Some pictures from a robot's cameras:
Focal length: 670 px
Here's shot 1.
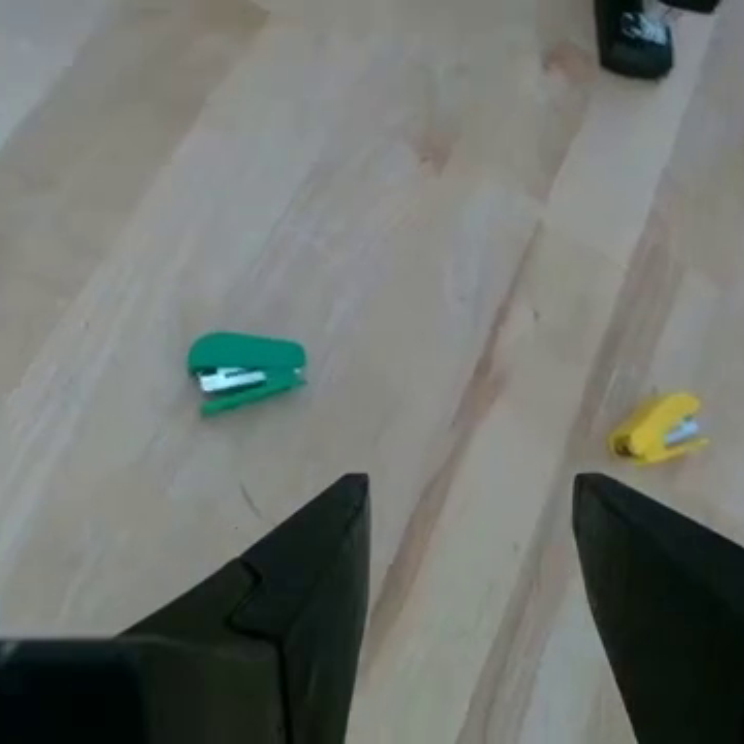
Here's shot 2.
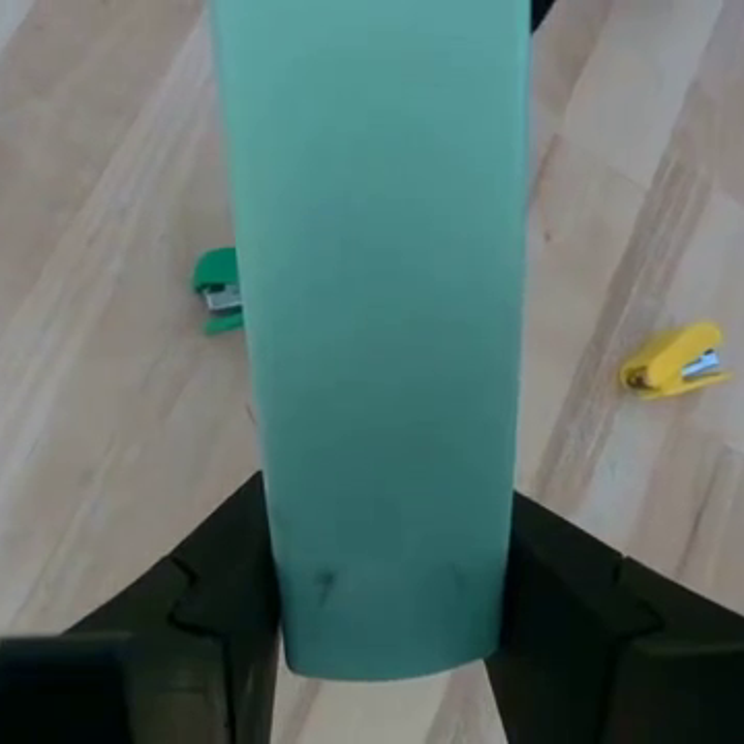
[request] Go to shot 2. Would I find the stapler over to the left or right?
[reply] right
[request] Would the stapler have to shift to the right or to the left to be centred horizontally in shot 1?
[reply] right
